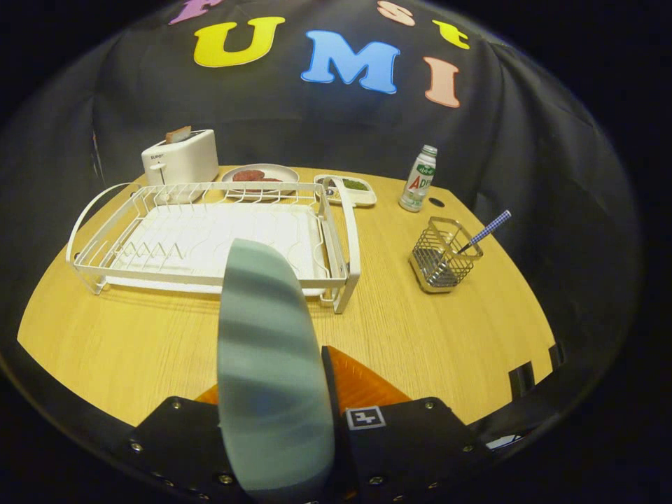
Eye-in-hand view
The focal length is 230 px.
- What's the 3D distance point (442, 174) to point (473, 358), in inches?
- The vector from point (442, 174) to point (473, 358) has a length of 35.9 inches.
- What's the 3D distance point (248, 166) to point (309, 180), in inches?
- The vector from point (248, 166) to point (309, 180) has a length of 7.2 inches.
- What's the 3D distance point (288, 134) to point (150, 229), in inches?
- The vector from point (288, 134) to point (150, 229) has a length of 23.2 inches.
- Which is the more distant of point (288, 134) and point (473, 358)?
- For point (288, 134) versus point (473, 358), the deeper object is point (288, 134).
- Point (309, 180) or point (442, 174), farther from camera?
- Between point (309, 180) and point (442, 174), the more distant from the lens is point (442, 174).
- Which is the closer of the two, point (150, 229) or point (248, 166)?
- Between point (150, 229) and point (248, 166), the lens is nearest to point (150, 229).
